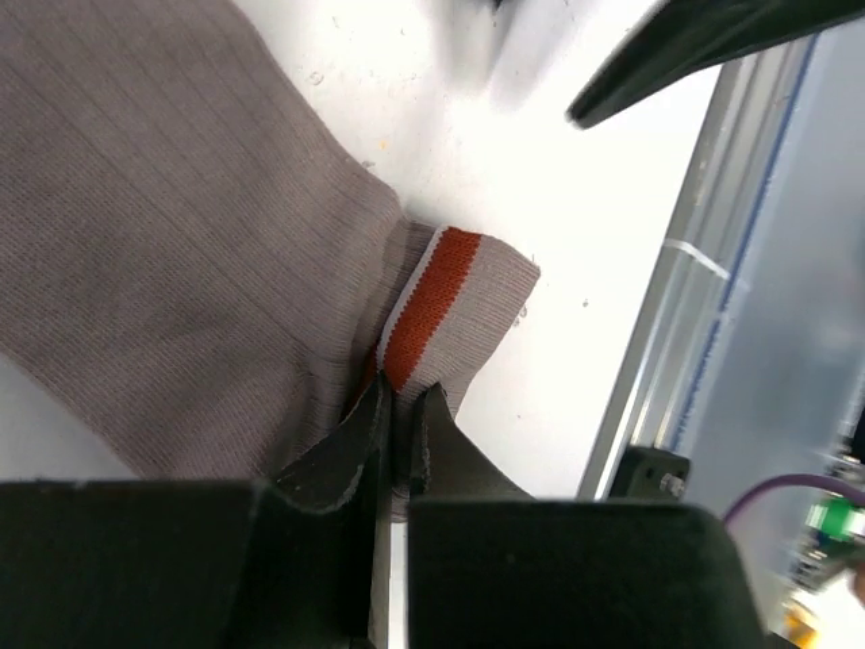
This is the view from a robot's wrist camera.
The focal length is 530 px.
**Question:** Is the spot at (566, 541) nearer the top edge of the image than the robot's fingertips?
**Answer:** no

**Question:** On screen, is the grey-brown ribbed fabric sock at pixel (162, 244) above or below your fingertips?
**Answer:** above

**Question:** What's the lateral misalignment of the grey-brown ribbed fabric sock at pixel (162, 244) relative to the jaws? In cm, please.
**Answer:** left 5.1

